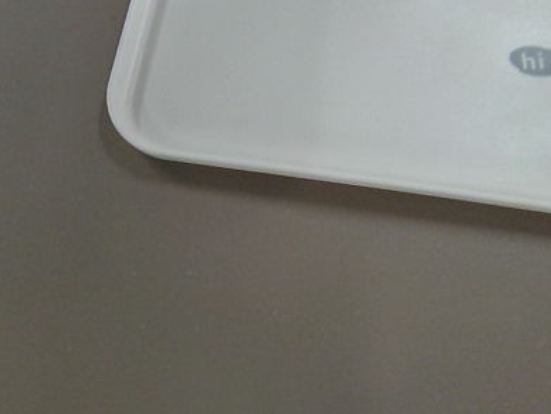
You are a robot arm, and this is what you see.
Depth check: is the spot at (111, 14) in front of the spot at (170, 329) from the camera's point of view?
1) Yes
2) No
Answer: 2
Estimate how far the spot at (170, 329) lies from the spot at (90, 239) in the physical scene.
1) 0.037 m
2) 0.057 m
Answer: 2
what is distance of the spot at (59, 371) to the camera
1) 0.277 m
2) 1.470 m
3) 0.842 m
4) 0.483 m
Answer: 1
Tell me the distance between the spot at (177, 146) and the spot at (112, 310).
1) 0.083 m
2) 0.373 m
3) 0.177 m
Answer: 1
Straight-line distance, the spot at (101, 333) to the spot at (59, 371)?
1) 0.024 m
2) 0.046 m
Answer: 1
